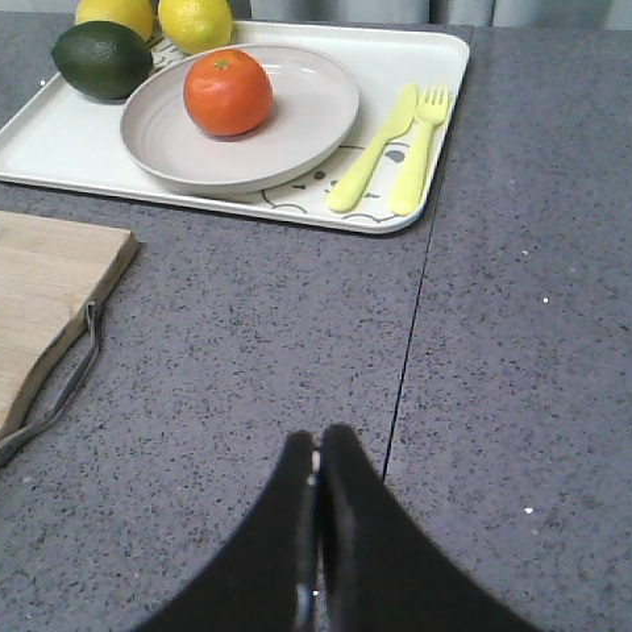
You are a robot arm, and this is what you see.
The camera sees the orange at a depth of 0.503 meters.
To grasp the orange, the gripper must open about 0.069 meters.
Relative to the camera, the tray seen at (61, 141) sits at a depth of 0.568 meters.
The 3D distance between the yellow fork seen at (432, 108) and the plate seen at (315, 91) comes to 0.111 meters.
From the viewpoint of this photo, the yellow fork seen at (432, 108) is 0.537 meters away.
